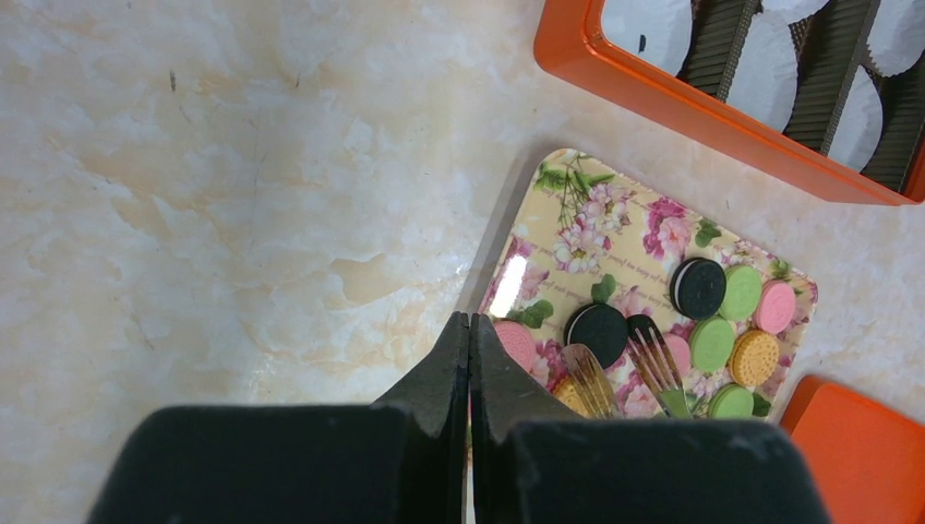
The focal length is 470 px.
To slide the orange cookie seen at <756, 352> away from the black cookie seen at <596, 326>, which way should I push it, right or left, from the camera's view?

right

If you stood in front of the camera, facing it, which way, right or left, would you turn your head to look straight at the green cookie seen at <715, 335>?

left

